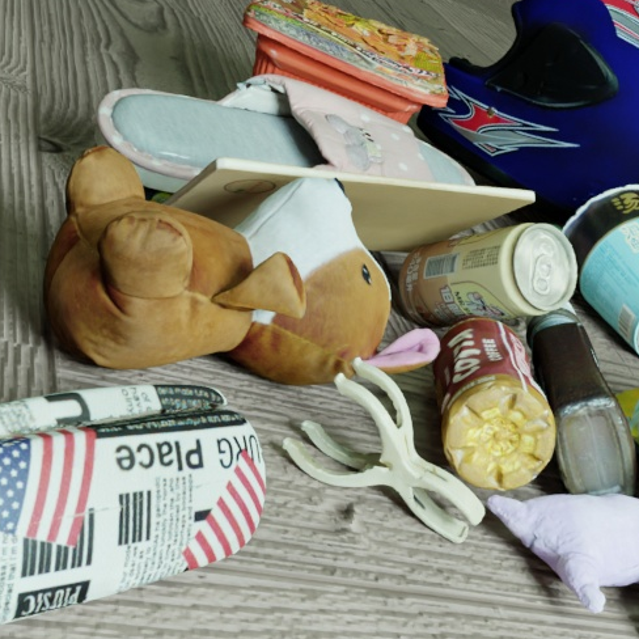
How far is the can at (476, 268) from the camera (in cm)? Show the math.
Edges: (397, 300), (577, 261)
Real span ≈ 11.9 cm
Span in the image = √((577 - 397)² + (300 - 261)²) = 184 px
Focal length ≈ 1200 px
Distance from the camera = focal length × real span / span in the image = 1200 × 11.9 / 184 = 77.6 cm
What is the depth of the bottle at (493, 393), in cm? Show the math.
Edges: (483, 318), (505, 491)
Real span ≈ 9.8 cm
Span in the image = √((505 - 483)² + (491 - 318)²) = 174 px
Distance from the camera = focal length × real span / span in the image = 1200 × 9.8 / 174 = 67.6 cm
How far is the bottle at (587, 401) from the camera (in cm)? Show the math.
Edges: (560, 308), (606, 494)
Real span ≈ 11.7 cm
Span in the image = √((606 - 560)² + (494 - 308)²) = 192 px
Distance from the camera = focal length × real span / span in the image = 1200 × 11.7 / 192 = 73.1 cm
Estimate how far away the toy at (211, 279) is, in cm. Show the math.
Edges: (63, 223), (429, 364)
Real span ≈ 20.4 cm
Span in the image = √((429 - 63)² + (364 - 223)²) = 392 px
Distance from the camera = focal length × real span / span in the image = 1200 × 20.4 / 392 = 62.4 cm
